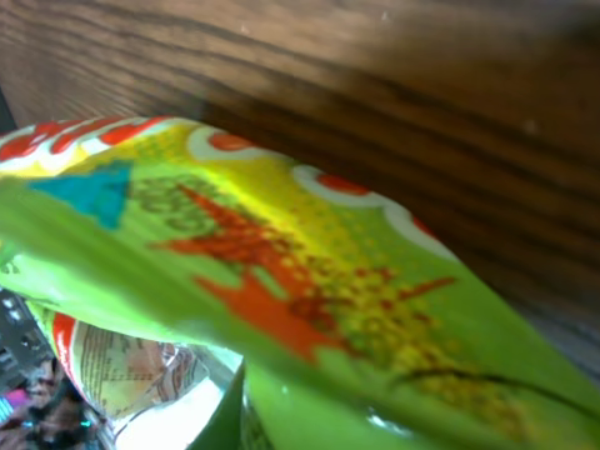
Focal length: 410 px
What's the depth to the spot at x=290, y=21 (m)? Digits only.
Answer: 0.075
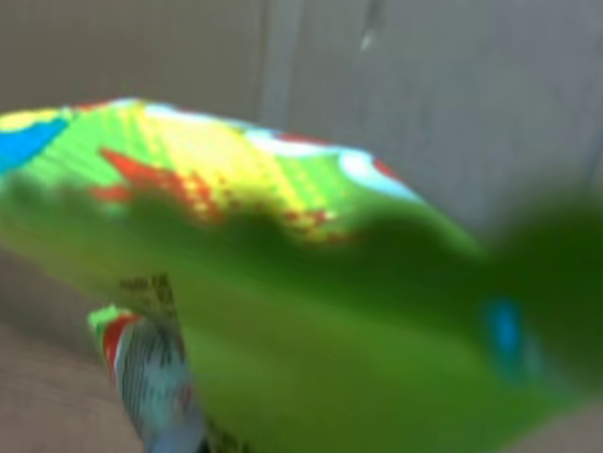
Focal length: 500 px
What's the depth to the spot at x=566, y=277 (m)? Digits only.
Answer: 0.211
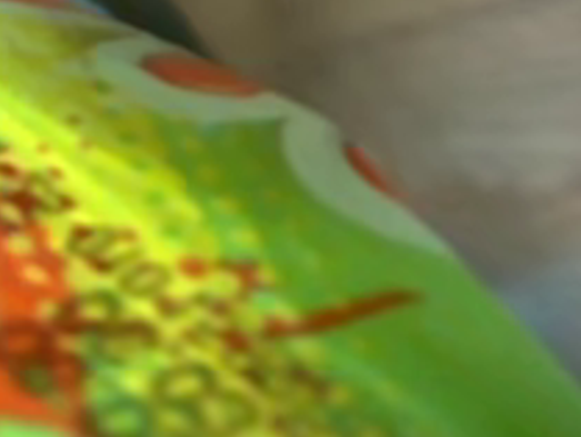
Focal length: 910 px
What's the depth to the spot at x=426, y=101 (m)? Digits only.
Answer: 0.473
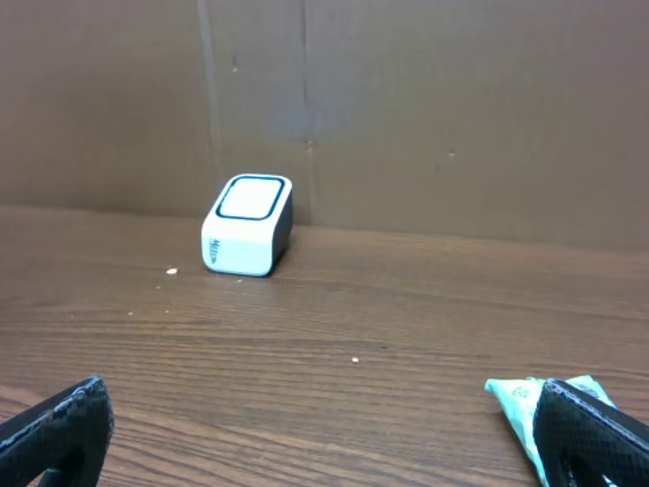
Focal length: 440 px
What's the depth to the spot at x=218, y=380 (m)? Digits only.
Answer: 0.366
